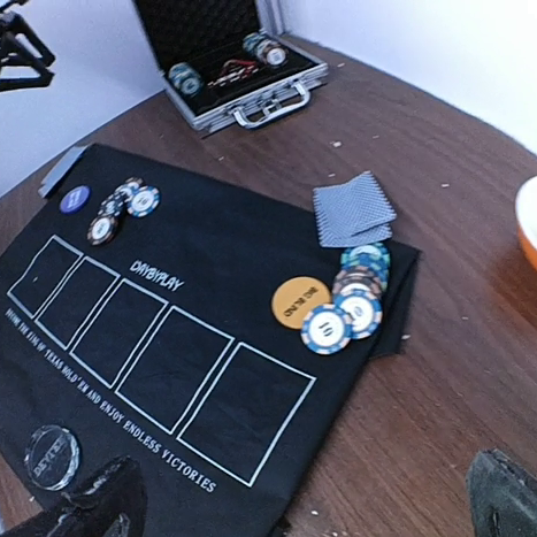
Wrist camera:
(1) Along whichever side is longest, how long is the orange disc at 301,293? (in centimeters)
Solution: Around 4.8 centimeters long.
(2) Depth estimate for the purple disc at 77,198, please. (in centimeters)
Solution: I'd estimate 46.0 centimeters.
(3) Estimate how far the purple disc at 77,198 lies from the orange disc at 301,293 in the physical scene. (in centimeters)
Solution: I get 34.8 centimeters.
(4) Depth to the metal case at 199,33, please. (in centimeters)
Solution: The metal case at 199,33 sits about 56.7 centimeters away.
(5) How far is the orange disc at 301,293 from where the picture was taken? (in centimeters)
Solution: About 33.0 centimeters from the camera.
